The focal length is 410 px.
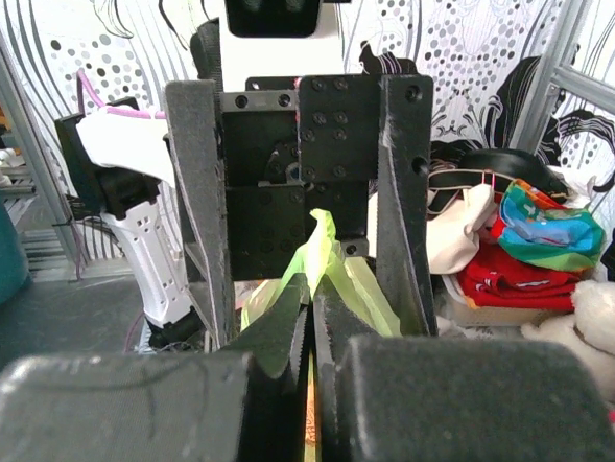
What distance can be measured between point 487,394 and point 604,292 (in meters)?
0.739

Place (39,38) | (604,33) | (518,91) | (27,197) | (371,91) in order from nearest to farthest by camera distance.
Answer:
(371,91) → (39,38) → (604,33) → (518,91) → (27,197)

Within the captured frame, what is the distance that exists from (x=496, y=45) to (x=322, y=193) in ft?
2.642

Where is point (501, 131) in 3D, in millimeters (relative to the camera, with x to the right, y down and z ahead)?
(453, -233, 937)

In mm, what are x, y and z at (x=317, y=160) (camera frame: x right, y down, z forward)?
(5, -31, 178)

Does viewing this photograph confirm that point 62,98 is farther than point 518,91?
No

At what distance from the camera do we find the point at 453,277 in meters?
0.777

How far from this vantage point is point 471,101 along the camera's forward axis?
0.877 meters

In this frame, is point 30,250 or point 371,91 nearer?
point 371,91

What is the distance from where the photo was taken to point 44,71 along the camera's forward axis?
2.305ft

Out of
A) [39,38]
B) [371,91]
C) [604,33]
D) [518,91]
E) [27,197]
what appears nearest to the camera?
[371,91]

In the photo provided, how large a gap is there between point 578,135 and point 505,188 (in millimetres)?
189

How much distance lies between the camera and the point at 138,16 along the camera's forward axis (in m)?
0.674

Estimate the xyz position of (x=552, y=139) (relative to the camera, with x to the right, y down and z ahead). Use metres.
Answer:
(0.534, -0.199, 0.871)

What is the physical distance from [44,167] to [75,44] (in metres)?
0.247

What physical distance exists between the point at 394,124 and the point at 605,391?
74.4cm

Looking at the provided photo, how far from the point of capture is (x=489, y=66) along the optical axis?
0.831 m

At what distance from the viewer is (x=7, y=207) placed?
1094 mm

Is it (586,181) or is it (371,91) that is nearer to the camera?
(371,91)

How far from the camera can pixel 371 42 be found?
765mm

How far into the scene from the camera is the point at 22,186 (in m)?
1.133

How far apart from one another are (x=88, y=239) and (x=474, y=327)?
33.68 inches

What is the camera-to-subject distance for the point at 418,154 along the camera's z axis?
0.156m
